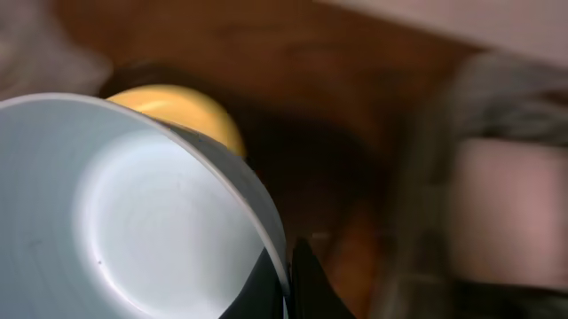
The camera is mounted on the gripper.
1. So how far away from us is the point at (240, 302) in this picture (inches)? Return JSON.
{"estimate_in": 2.3}
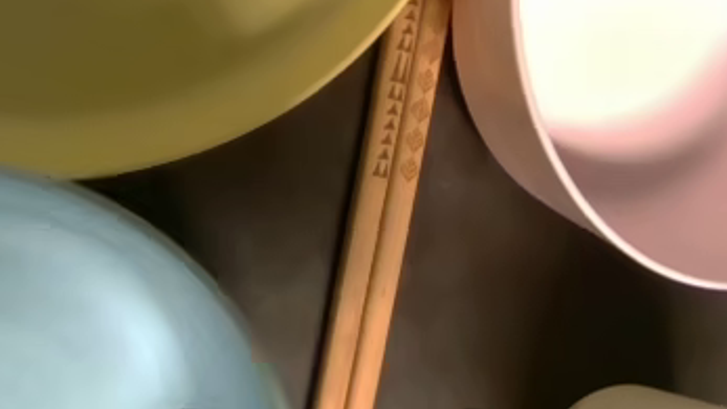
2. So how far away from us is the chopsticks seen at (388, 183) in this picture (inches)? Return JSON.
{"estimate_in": 6.4}
